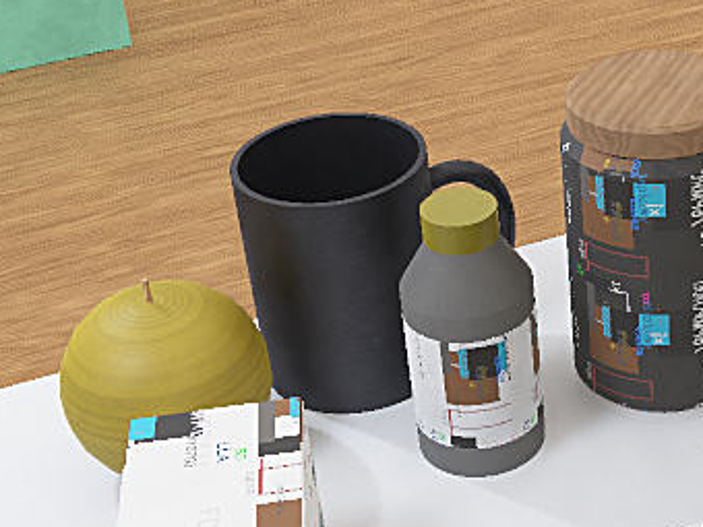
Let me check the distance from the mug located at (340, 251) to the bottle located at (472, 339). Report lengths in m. ~0.074 m
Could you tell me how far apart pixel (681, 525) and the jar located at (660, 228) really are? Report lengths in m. ~0.116 m
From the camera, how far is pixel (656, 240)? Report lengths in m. ~0.634 m
